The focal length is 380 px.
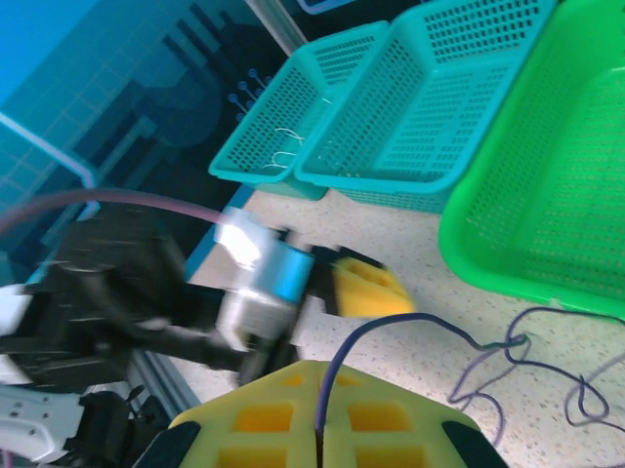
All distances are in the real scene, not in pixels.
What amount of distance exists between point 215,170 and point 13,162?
12.70 inches

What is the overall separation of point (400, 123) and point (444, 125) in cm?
8.4

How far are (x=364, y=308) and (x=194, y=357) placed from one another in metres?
0.13

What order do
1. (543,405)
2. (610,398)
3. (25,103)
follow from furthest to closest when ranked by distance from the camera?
(25,103)
(543,405)
(610,398)

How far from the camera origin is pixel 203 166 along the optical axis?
32.15 inches

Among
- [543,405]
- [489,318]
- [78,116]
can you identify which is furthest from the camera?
[78,116]

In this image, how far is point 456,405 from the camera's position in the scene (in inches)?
13.86

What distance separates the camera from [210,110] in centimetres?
80.0

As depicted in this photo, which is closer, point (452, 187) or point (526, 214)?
point (452, 187)

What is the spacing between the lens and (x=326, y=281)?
28.5 cm

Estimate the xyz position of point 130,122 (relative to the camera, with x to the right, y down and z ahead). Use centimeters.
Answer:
(-34.4, -21.7, 71.2)

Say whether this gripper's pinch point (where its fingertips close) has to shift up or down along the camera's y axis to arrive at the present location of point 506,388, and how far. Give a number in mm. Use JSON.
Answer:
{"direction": "down", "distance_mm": 99}

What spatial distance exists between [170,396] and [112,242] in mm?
463

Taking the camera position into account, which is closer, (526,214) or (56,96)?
(526,214)

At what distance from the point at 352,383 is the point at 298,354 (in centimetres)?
20.3

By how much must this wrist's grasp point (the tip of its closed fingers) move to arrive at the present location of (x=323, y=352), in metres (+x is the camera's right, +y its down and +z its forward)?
(0.011, 0.107, 0.380)

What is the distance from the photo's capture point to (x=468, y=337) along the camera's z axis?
14.56 inches

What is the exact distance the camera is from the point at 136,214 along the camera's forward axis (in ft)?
0.78

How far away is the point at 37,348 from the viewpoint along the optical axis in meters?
0.25

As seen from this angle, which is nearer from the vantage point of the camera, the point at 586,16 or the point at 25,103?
the point at 586,16

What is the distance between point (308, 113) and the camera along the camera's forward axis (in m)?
0.83

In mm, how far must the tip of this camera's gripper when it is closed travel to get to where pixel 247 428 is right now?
26

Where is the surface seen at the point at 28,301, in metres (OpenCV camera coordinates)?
(-0.196, 0.044, 0.260)

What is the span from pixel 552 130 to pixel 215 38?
65.1cm

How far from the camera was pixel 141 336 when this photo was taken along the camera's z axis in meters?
0.26

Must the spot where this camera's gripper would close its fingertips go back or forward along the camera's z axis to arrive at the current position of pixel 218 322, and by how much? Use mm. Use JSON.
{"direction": "forward", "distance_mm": 163}

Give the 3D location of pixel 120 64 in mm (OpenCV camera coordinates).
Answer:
(-348, -312, 682)
